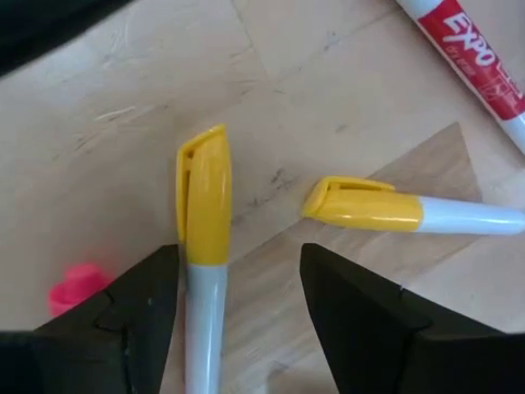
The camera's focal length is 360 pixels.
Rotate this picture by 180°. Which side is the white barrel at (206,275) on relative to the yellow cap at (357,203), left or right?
Right
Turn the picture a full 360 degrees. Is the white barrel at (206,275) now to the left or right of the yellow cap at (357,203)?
Left
